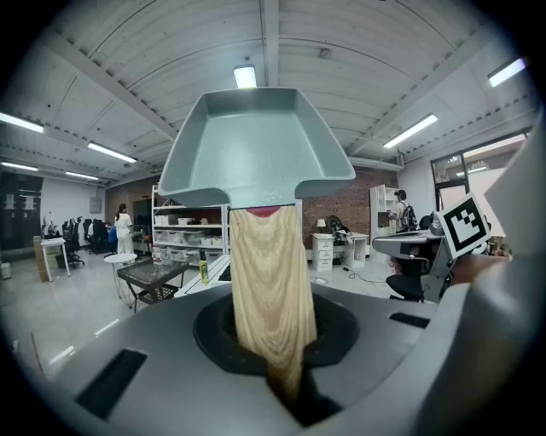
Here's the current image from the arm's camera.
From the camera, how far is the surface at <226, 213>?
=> The surface at <226, 213> sits about 2.46 m away.
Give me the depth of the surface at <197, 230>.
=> 2.80 m, roughly.
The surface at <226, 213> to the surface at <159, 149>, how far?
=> They're about 2.53 m apart.
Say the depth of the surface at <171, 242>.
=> Approximately 2.53 m.
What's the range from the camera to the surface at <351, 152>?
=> Estimated at 2.72 m.
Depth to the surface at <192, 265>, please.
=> The depth is 2.50 m.
